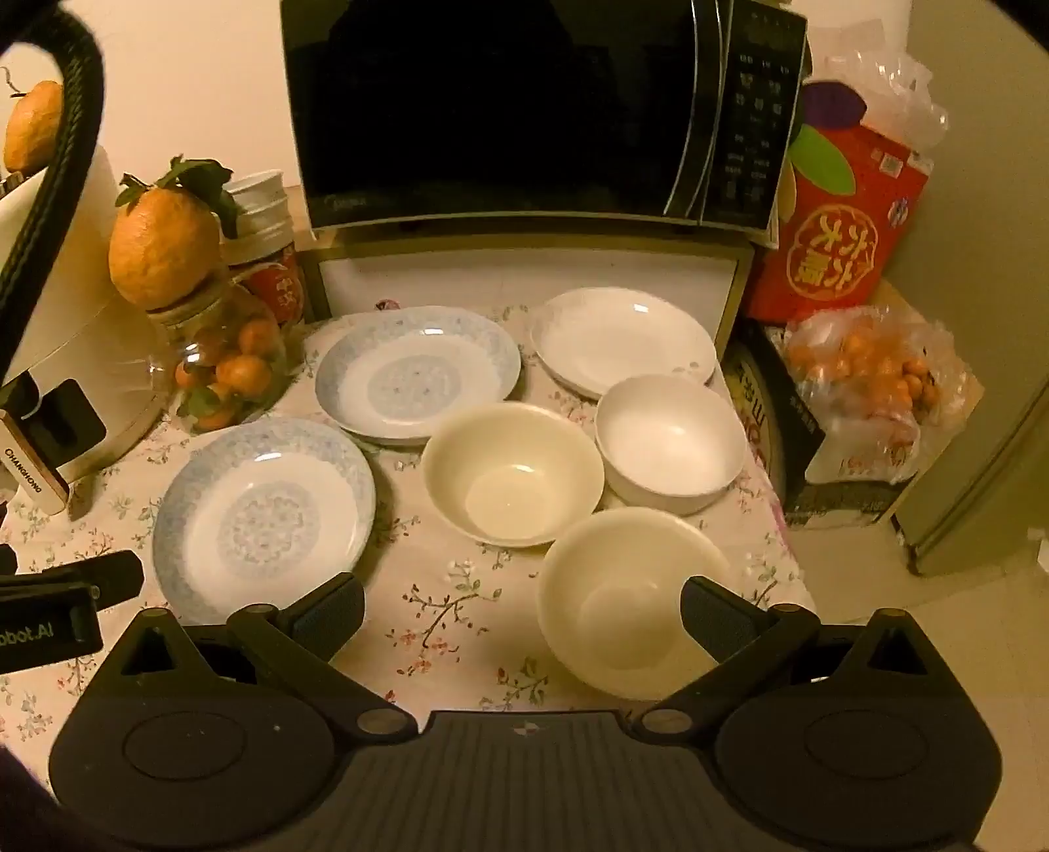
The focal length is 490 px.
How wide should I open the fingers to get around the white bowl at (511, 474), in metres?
around 0.121 m
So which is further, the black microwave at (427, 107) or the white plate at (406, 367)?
the white plate
